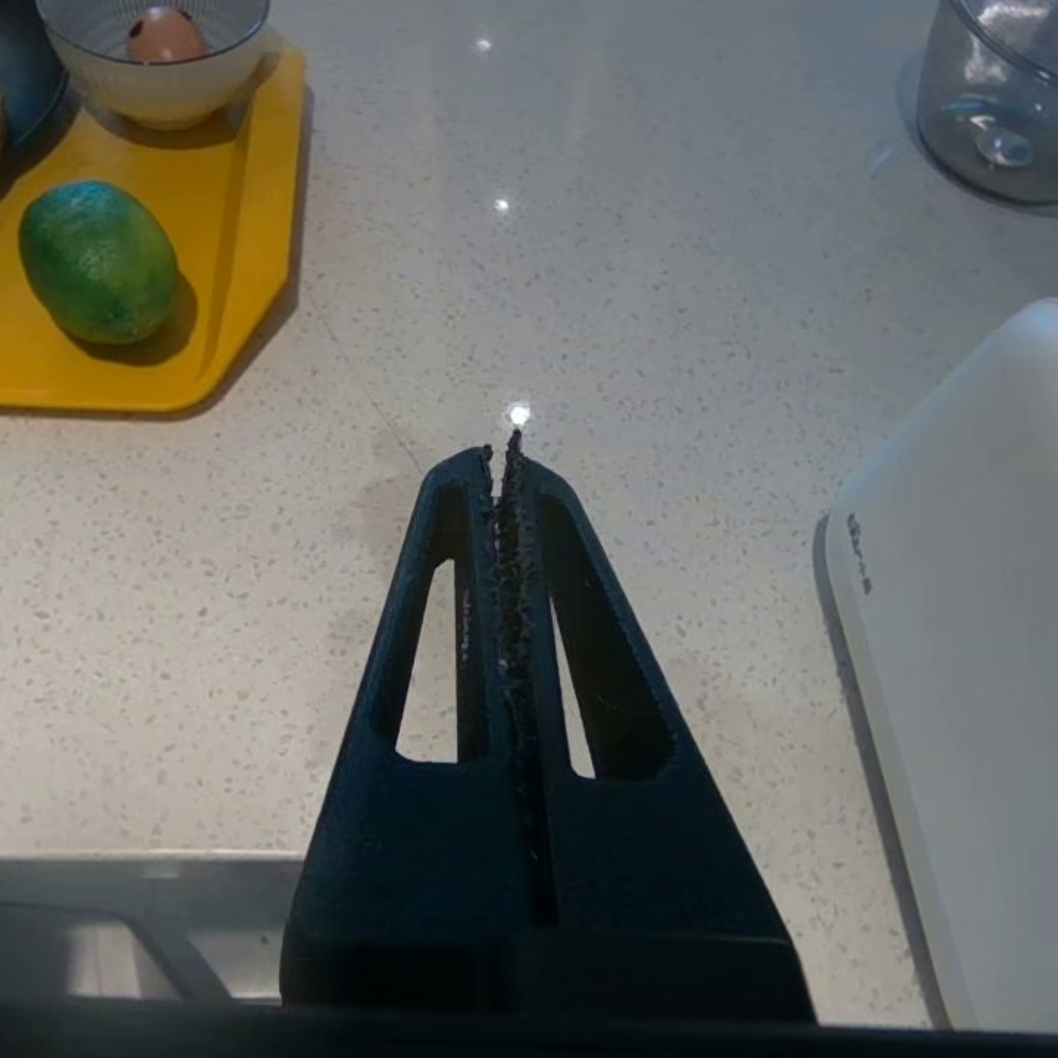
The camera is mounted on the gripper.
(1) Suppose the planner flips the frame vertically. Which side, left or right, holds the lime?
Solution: Left
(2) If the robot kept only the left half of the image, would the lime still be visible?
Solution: Yes
